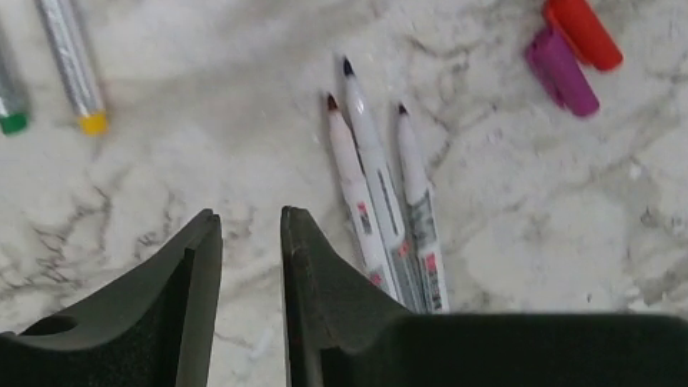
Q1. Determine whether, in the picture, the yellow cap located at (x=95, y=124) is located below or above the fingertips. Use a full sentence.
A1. The yellow cap located at (x=95, y=124) appears above the fingertips in the picture.

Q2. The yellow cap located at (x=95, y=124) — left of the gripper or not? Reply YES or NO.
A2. YES

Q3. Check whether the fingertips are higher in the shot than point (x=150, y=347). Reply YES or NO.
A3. YES.

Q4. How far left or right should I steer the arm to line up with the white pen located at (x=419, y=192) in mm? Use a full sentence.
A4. Taken left-right from the claw, the white pen located at (x=419, y=192) is located 66 millimeters right.

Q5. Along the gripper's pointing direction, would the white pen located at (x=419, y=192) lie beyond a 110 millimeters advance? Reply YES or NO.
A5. NO

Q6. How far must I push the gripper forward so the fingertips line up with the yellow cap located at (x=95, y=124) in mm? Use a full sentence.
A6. To be level with the yellow cap located at (x=95, y=124), the gripper must still advance 49 millimeters.

